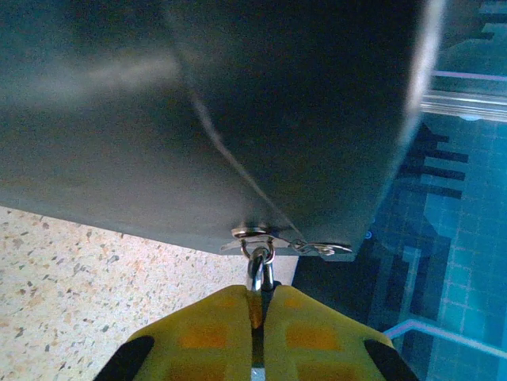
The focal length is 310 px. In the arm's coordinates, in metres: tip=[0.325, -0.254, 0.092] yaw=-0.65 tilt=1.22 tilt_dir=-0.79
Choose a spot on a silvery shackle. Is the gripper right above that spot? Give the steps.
Silvery shackle: at (256, 269)
Where the gripper would land: (62, 237)
Error right in the picture ≈ -0.003 m
Error up in the picture ≈ 0.018 m, after correcting for the viewing angle (in raw pixels, the point is below the landing spot)
Picture right, in the arm's axes = (cos(yaw), sin(yaw)) = (cos(-0.65), sin(-0.65)) = (0.796, -0.605)
Picture up, in the arm's axes = (-sin(yaw), cos(yaw)) = (0.605, 0.796)
Move = error right × picture right + error up × picture up = -0.003 × (0.796, -0.605) + 0.018 × (0.605, 0.796) = (0.009, 0.016) m
New position = tip + move = (0.325, -0.254) + (0.009, 0.016) = (0.334, -0.238) m
Length of the move = √(0.009² + 0.016²) = 0.018 m
Lined up (within 0.02 m)? 0.018 < 0.02, so yes
